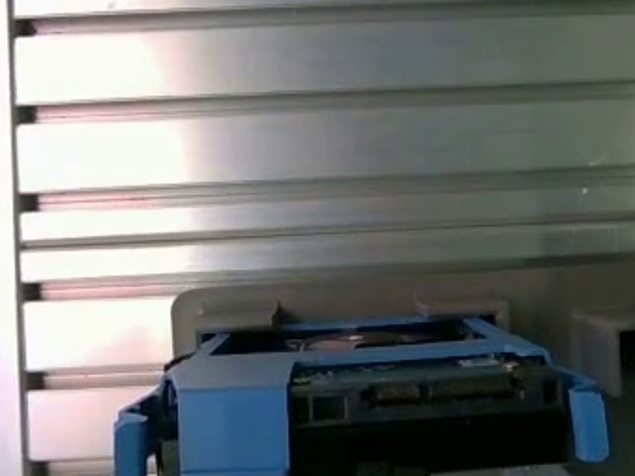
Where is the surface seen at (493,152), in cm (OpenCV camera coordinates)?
(8.0, -3.9, 33.4)

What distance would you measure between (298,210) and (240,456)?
0.562 ft

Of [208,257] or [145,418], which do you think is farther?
[208,257]

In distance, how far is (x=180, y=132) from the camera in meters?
0.336

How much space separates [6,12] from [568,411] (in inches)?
11.56

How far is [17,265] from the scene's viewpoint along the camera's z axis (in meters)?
0.338

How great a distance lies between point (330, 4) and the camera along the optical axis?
1.095 ft

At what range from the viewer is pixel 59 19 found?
0.338m

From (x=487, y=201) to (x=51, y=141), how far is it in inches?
7.85

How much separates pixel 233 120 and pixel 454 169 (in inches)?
4.04

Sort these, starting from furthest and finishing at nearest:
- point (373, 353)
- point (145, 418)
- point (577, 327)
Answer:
point (577, 327) > point (373, 353) > point (145, 418)

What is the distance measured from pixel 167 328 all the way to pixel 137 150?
8.1 centimetres

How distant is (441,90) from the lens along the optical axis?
33.4cm

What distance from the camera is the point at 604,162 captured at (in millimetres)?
333

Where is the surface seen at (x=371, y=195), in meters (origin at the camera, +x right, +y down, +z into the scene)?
(0.025, -0.019, 0.335)

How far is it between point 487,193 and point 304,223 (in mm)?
85

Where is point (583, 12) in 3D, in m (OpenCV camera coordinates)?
(0.123, -0.105, 0.332)

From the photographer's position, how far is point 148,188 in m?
0.337

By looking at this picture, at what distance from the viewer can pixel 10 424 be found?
0.338 meters

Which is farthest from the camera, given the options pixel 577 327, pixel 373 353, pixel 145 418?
pixel 577 327

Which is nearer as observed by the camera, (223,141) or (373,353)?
(373,353)

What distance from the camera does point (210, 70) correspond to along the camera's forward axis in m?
0.335

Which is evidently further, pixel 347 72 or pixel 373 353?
pixel 347 72
